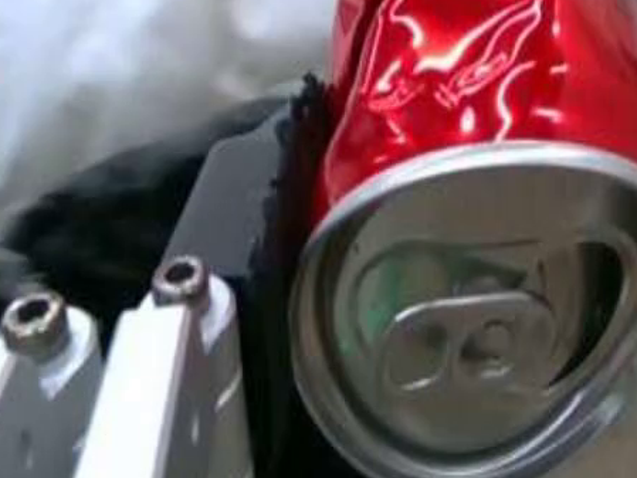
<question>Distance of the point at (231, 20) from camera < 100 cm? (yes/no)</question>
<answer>yes</answer>
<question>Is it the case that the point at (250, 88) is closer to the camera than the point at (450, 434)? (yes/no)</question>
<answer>no</answer>
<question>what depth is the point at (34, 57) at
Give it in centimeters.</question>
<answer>44</answer>
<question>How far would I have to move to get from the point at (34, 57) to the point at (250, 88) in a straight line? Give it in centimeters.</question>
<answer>13</answer>
